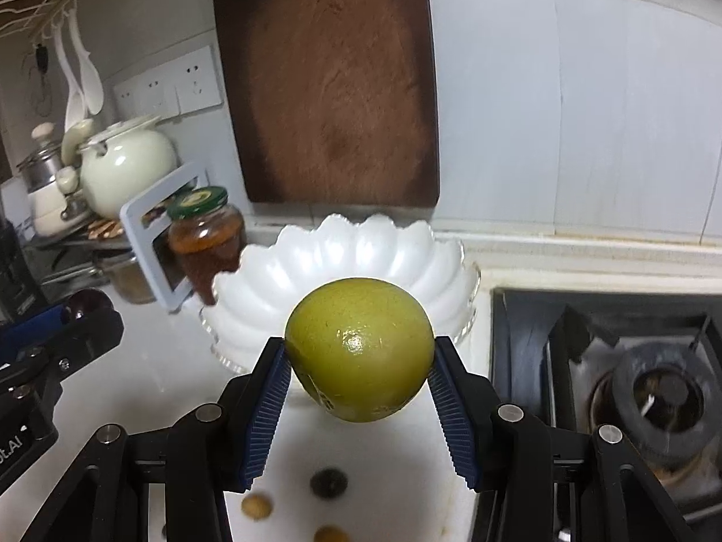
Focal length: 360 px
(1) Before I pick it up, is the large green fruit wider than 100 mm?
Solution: no
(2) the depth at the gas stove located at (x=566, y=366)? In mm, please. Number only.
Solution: 242
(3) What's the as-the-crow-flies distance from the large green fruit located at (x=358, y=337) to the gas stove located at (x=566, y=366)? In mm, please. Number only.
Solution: 235
